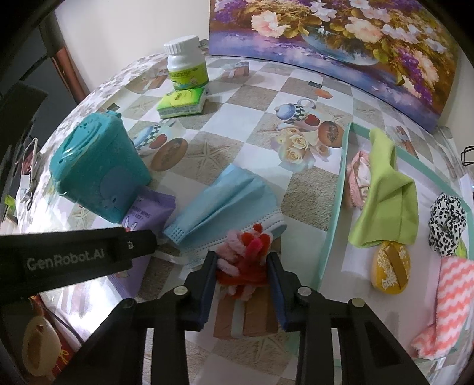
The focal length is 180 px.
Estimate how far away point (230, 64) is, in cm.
30.2
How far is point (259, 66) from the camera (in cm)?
28.8
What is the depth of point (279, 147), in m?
0.19
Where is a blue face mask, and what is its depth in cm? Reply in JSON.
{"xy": [239, 201], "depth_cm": 14.3}
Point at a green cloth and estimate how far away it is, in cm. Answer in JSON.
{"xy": [389, 217], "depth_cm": 11.5}
